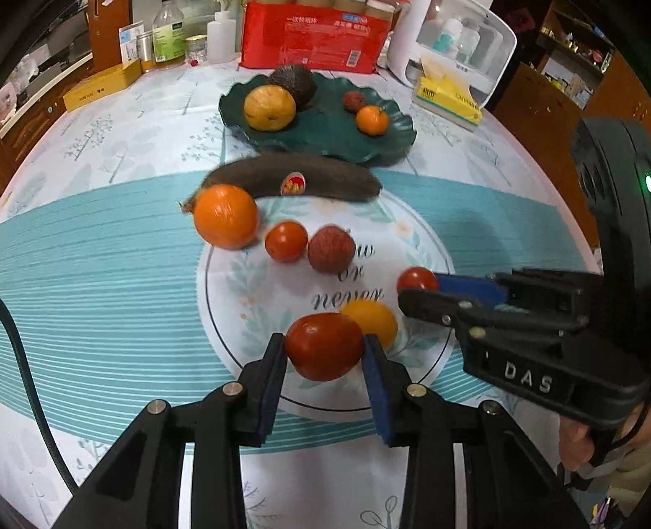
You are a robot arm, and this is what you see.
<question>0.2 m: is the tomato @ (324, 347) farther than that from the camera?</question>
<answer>Nope.</answer>
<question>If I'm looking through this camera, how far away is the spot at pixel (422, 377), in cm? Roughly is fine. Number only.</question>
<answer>16</answer>
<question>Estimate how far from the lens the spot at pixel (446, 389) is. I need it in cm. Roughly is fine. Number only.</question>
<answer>15</answer>
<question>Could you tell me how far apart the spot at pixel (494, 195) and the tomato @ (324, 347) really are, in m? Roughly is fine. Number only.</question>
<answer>0.33</answer>
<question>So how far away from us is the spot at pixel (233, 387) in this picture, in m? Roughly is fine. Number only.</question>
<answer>0.07</answer>
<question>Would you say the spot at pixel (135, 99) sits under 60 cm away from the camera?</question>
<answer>Yep.</answer>
